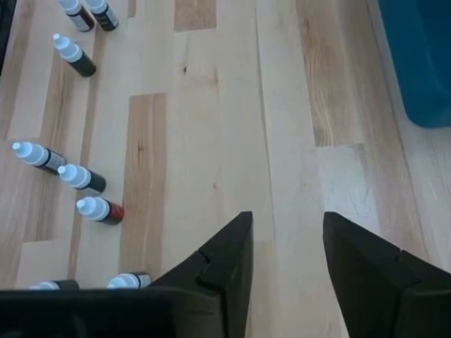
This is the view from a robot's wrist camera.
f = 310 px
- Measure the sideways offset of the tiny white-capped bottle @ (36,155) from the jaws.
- Left: 197 mm.
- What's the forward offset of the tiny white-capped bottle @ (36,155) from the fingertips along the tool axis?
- 144 mm.
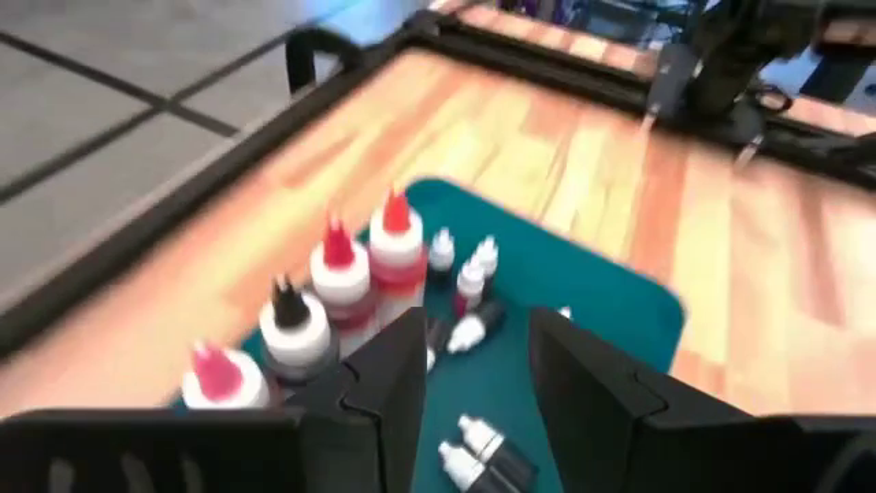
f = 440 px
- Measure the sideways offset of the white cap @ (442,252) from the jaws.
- Left: 10 mm.
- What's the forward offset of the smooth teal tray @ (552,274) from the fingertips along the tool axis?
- 176 mm.
